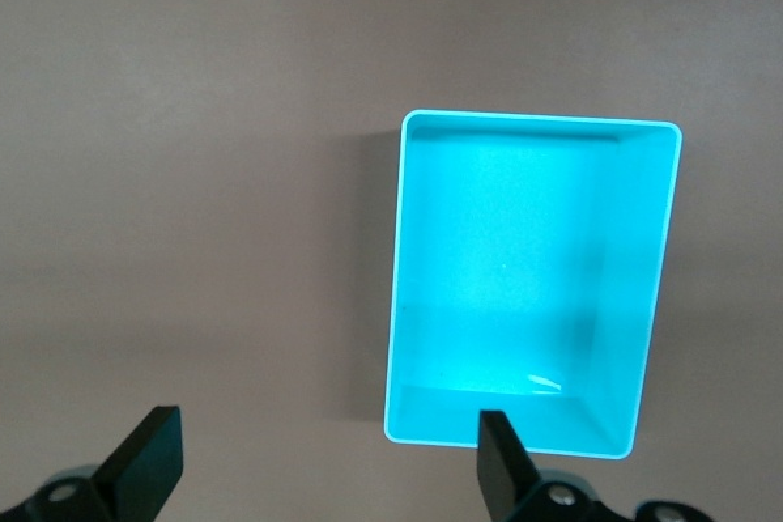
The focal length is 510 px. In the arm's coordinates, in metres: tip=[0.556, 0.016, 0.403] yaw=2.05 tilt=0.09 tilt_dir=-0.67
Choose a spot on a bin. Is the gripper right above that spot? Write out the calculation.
Bin: pixel (520, 261)
Going straight down, the gripper lands at: (383, 235)
Gap right in the image ≈ 0.149 m
Gap up in the image ≈ -0.029 m
Image right, in the arm's axes = (cos(yaw), sin(yaw)) = (cos(2.05), sin(2.05)) = (-0.461, 0.887)
Image up, in the arm's axes = (-sin(yaw), cos(yaw)) = (-0.887, -0.461)
Move = gap right · image right + gap up · image up = 0.149 · (-0.461, 0.887) + (-0.029) · (-0.887, -0.461) = (-0.043, 0.146) m
Target = tip + move = (0.556, 0.016) + (-0.043, 0.146) = (0.513, 0.162) m
Distance to move = √((-0.043)² + 0.146²) = 0.152 m
Lined up (within 0.02 m)? 0.152 ≥ 0.02, so no
